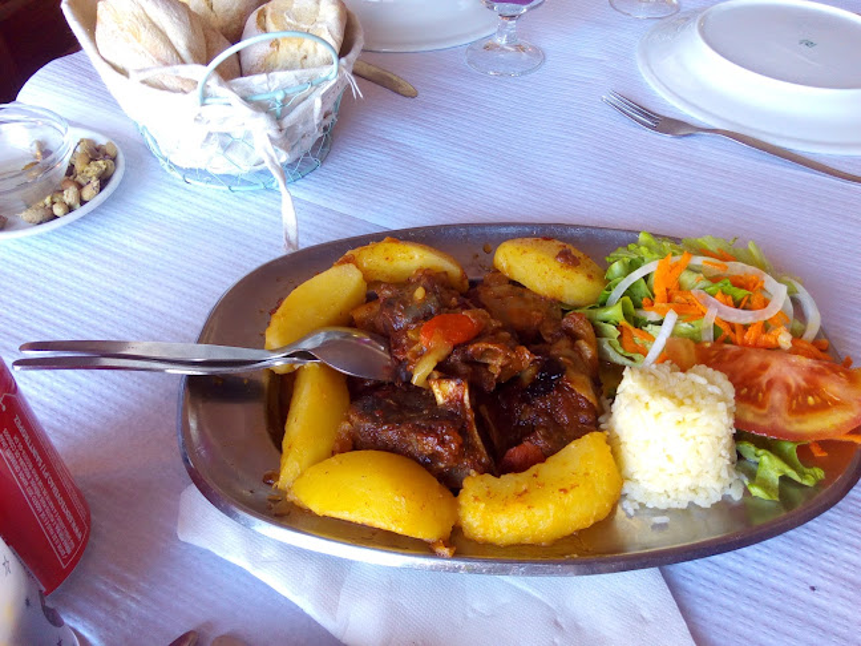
Tell me the distance from the viewpoint to the sliced onion @ column 744, row 314. No need to be exact. approx. 527 mm
Distance between the fried potato @ column 379, row 493 and the wire bread basket @ column 242, row 141 please
No need to be exact. approx. 267 mm
How much distance separates the camera from the fried potato @ column 379, row 493? No need to be exact. approx. 448 mm
Is the grilled meat piece @ column 420, row 428 in front of the wire bread basket @ column 242, row 141, as seen from the camera? (Y/N) Y
I need the actual distance from the grilled meat piece @ column 420, row 428 to the sliced onion @ column 744, row 314, not the on-screen one. No need to be exact. approx. 182 mm
how far between the cutlery set @ column 217, row 356 and the spot at pixel column 376, row 144
No need to be exact. approx. 284 mm
Quick one: how much further out is the spot at pixel column 79, row 294 than the spot at pixel column 443, row 368? No need to be exact. approx. 95 mm
So how far is the spot at pixel column 79, row 294 from the spot at pixel column 443, row 368? No need to be exact. approx. 237 mm
